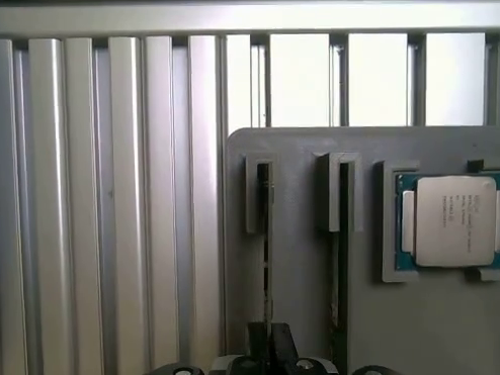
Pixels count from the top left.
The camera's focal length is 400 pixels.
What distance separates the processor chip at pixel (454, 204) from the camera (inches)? 7.2 in
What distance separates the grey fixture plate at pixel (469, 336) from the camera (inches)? 7.9 in
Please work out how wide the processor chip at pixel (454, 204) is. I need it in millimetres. 39 mm
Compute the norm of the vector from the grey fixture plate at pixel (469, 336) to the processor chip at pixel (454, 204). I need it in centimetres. 7.0 cm
